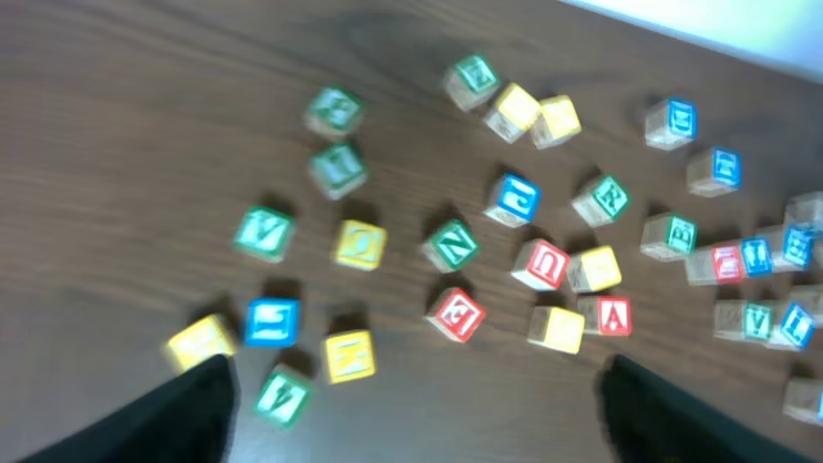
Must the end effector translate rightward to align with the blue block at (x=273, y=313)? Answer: no
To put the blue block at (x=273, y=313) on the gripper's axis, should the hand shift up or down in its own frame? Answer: down
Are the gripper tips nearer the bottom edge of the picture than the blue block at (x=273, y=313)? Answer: yes
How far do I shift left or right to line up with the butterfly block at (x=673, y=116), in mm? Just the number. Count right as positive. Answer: 238
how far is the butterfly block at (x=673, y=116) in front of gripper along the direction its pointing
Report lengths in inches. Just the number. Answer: 12.6
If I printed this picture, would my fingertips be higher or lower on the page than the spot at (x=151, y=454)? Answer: higher
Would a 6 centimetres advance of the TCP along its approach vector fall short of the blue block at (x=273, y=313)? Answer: yes
